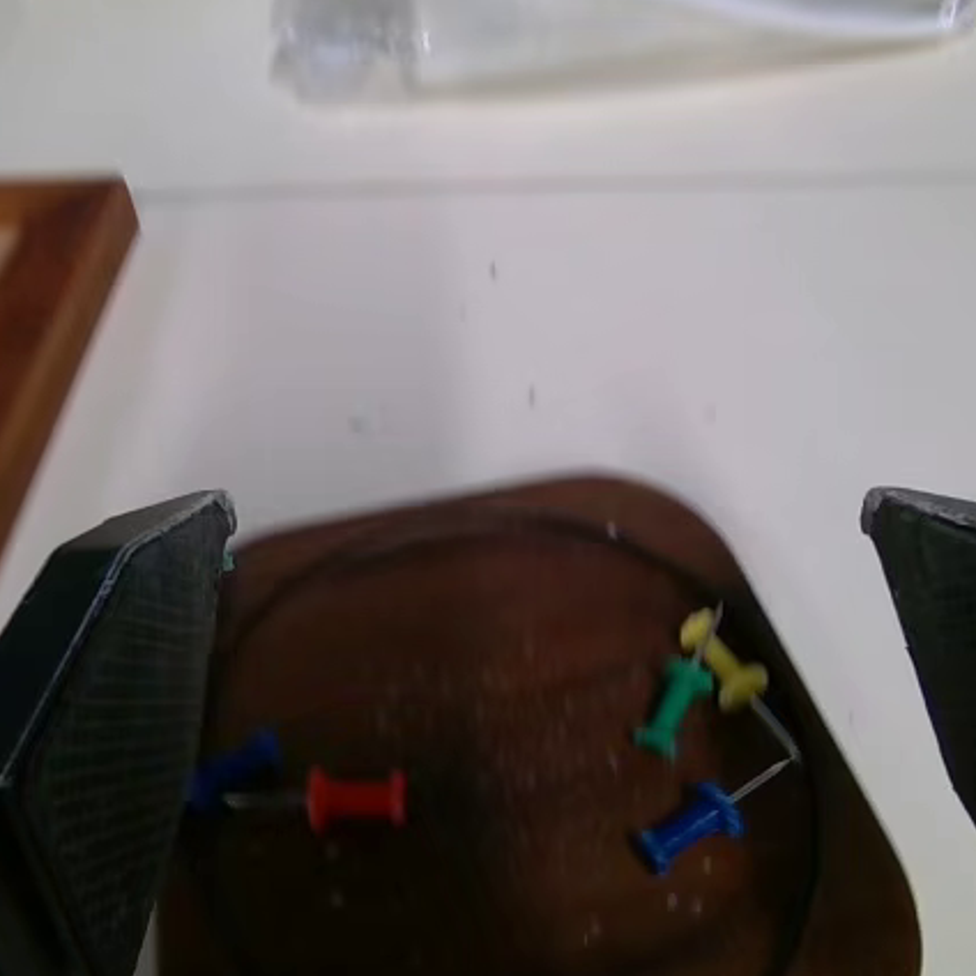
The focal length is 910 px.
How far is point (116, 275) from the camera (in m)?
0.225
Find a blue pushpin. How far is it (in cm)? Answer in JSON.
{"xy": [229, 767], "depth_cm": 14.1}
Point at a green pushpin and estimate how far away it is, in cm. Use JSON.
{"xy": [689, 682], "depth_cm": 15.0}
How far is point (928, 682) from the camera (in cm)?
9.0
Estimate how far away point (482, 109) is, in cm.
27.0
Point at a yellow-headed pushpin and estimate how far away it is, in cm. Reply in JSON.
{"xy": [740, 682], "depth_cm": 14.9}
